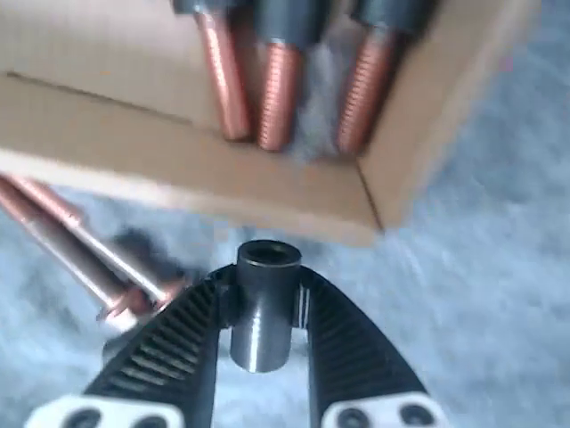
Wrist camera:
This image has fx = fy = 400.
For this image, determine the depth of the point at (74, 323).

15.7 centimetres

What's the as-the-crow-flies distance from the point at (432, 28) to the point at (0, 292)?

17.1 centimetres

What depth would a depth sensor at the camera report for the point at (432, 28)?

9.4 centimetres

